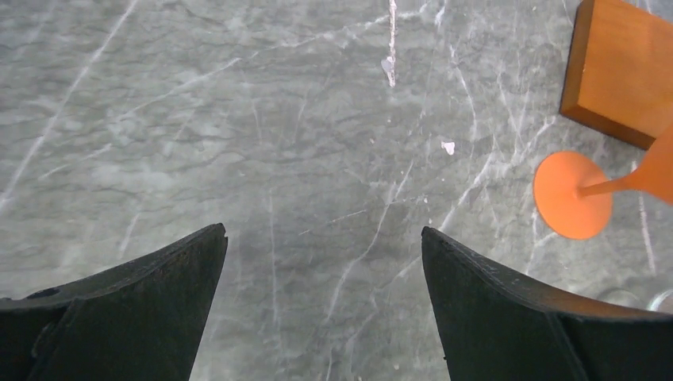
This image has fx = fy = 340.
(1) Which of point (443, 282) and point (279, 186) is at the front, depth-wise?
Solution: Point (443, 282).
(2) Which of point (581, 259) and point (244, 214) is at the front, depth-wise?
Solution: Point (244, 214).
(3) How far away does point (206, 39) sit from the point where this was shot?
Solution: 25 cm.
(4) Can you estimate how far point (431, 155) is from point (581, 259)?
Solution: 15 cm.
